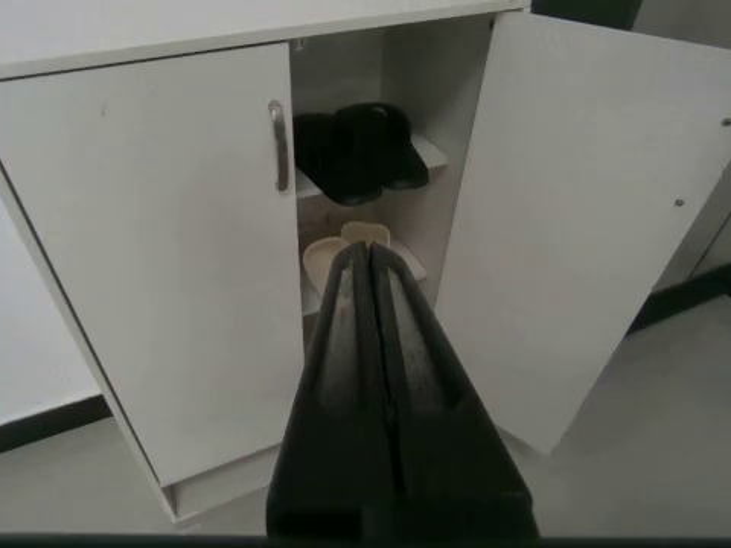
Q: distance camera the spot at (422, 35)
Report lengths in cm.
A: 73.7 centimeters
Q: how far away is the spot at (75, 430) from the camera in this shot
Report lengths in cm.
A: 103.6 centimeters
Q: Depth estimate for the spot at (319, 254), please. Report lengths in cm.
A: 87.6 centimeters
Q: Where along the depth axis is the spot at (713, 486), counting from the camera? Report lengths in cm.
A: 107.4 centimeters
